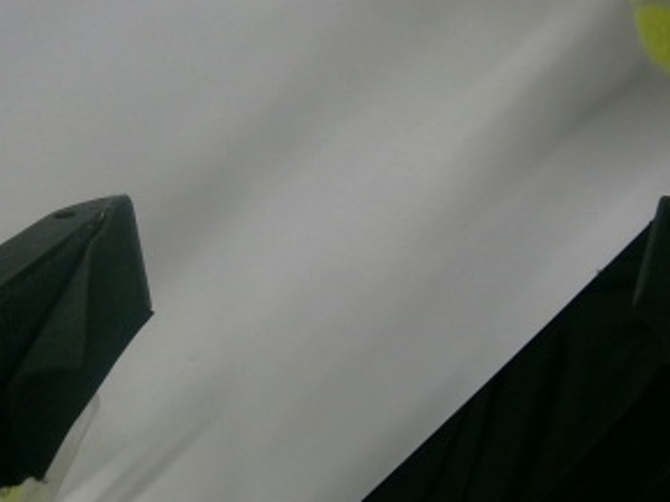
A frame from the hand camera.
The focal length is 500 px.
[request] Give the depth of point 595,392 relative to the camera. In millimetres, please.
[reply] 302 millimetres
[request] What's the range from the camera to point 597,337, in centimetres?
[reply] 30.0 centimetres
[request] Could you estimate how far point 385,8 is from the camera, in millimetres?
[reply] 195 millimetres
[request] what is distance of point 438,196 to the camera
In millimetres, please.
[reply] 218 millimetres
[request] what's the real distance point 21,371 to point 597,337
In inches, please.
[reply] 12.4 inches
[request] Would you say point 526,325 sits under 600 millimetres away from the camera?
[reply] yes
